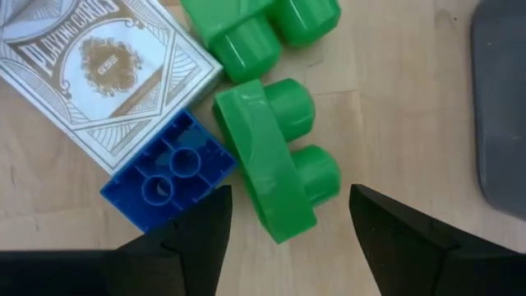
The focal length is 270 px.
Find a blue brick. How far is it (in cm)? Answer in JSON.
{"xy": [168, 175], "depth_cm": 10.4}
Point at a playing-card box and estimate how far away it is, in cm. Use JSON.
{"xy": [99, 66], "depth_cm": 10.5}
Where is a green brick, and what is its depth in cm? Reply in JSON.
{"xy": [275, 168], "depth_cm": 10.1}
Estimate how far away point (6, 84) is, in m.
0.117
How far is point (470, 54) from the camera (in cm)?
14.1
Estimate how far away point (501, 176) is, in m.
0.126
